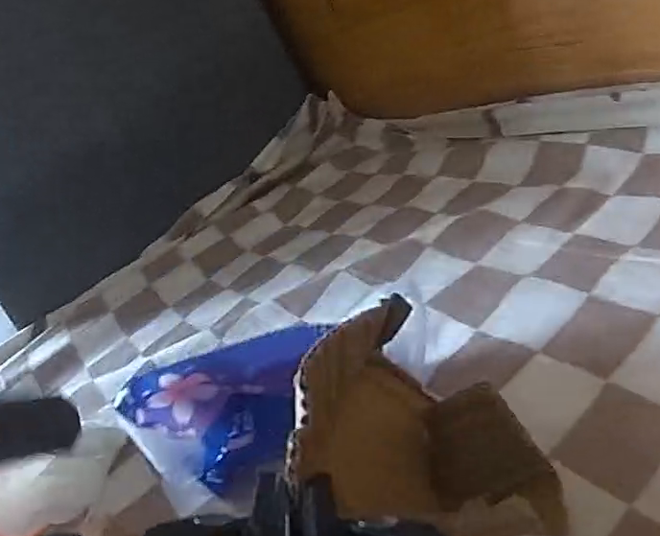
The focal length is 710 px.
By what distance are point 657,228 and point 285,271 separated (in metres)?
0.250

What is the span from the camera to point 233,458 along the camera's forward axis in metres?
0.278

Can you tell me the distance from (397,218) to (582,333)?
0.212m

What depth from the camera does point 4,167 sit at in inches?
21.44

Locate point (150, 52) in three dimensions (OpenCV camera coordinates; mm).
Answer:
(-155, -190, 593)

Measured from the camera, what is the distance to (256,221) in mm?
589

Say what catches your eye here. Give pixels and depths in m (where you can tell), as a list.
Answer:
- brown crumpled paper (418, 443)
- blue wrapper (207, 405): 0.266 m
- plastic bag (25, 491): 0.307 m

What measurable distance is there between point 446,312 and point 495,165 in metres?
0.156

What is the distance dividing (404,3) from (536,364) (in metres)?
0.346

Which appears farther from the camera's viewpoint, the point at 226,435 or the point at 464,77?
the point at 464,77

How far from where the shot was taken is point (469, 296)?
0.335 m

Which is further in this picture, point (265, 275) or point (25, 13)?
point (25, 13)

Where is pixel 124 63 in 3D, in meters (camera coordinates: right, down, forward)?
(-0.175, -0.178, 0.582)

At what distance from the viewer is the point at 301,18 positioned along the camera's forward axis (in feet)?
2.087

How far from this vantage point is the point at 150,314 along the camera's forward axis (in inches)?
20.59

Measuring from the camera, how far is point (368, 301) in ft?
1.242

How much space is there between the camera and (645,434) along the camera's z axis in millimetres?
208

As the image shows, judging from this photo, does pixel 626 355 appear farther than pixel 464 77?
No
